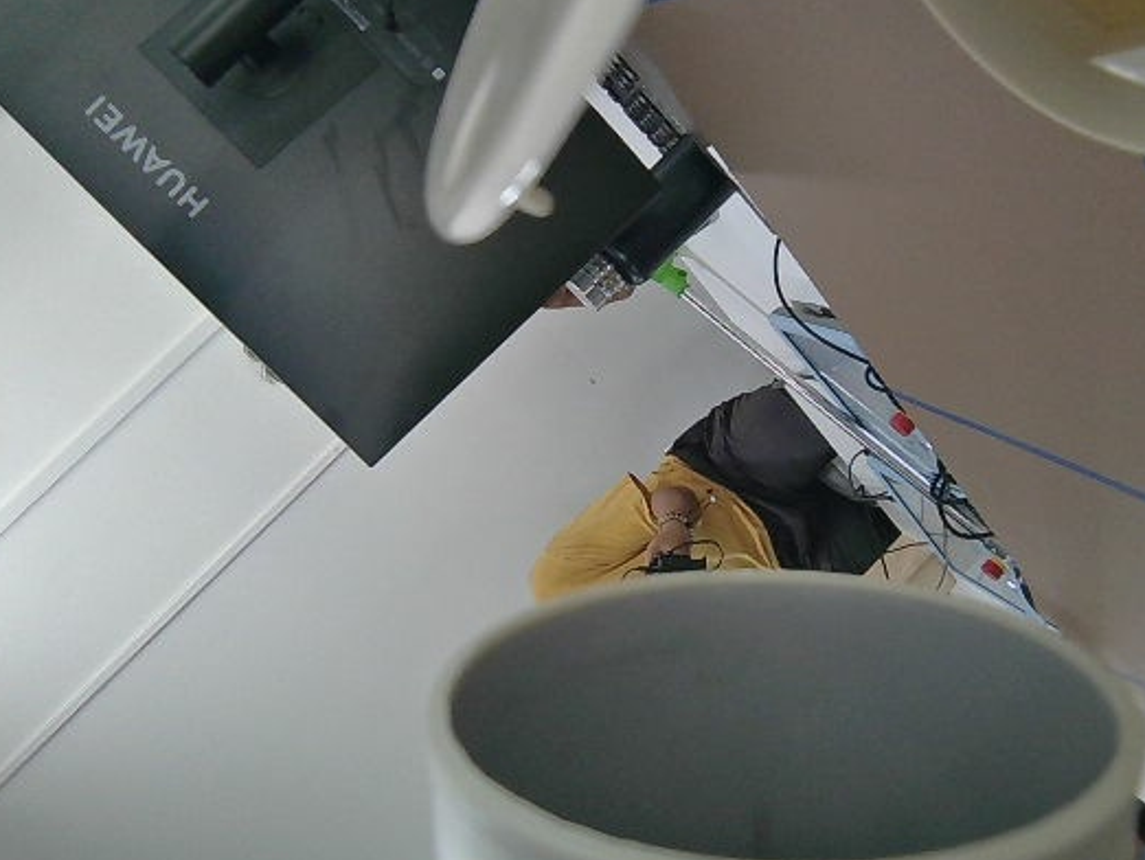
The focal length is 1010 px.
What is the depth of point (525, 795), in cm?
14.5
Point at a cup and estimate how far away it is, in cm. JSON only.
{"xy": [751, 766], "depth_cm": 15.7}
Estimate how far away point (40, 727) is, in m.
2.496
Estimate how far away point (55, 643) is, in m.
2.470
